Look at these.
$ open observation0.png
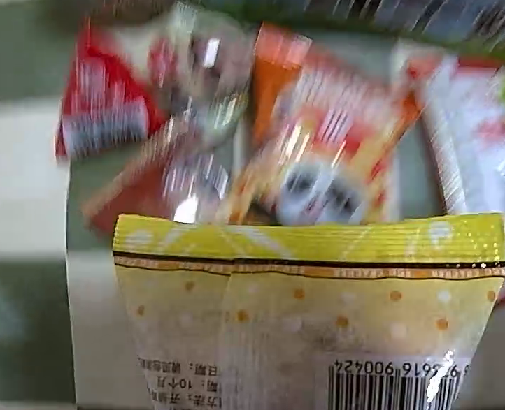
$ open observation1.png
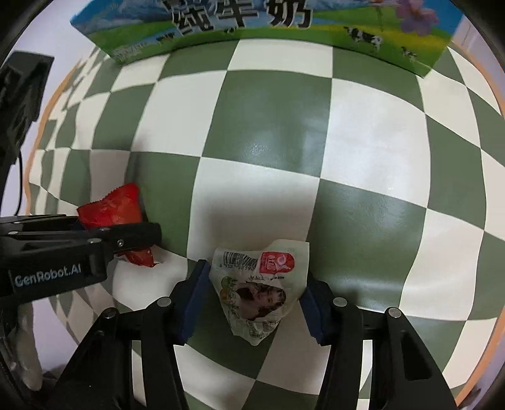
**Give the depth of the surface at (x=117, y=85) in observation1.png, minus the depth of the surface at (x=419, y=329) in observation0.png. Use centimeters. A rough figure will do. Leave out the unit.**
7

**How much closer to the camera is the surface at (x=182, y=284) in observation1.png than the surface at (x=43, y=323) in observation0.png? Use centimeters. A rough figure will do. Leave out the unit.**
9

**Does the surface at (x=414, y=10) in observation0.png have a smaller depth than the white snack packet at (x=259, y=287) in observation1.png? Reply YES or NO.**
NO

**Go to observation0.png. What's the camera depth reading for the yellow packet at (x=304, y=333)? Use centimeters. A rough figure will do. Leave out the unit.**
7

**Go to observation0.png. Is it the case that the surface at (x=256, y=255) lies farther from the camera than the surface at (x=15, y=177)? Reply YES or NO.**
NO

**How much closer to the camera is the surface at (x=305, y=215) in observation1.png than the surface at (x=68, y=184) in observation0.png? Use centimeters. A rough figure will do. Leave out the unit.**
8

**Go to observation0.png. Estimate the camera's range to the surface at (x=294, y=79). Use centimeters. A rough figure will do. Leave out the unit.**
19

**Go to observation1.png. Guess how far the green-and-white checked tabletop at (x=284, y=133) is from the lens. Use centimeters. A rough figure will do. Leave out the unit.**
10

